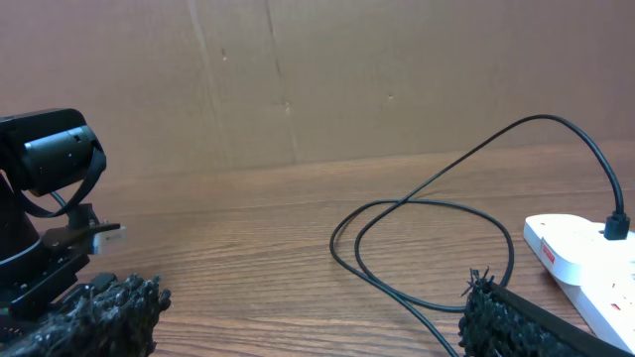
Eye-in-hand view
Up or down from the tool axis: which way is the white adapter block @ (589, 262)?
down
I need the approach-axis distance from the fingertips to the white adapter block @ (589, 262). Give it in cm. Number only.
13
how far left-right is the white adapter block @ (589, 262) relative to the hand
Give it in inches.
right: 9
